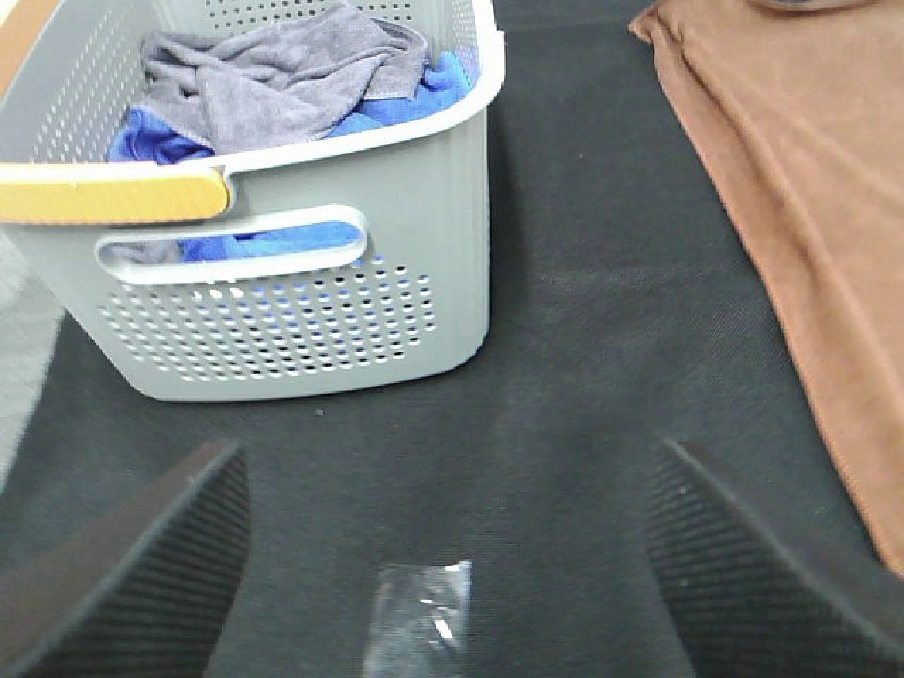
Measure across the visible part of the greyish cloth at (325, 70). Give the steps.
Physical size ~ 22.3 cm
Edges: (140, 102), (426, 53)
Apparent size = sqrt((426 - 140)**2 + (102 - 53)**2) = 290 px
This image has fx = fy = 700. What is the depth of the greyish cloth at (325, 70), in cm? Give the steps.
Distance from the camera = focal length * physical size / apparent size = 700 * 22.3 / 290 = 53.8 cm
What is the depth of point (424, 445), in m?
0.403
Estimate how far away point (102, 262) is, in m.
0.317
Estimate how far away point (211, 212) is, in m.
0.288
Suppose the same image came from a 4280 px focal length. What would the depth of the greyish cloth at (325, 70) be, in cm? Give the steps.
Distance from the camera = focal length * physical size / apparent size = 4280 * 22.3 / 290 = 329.1 cm
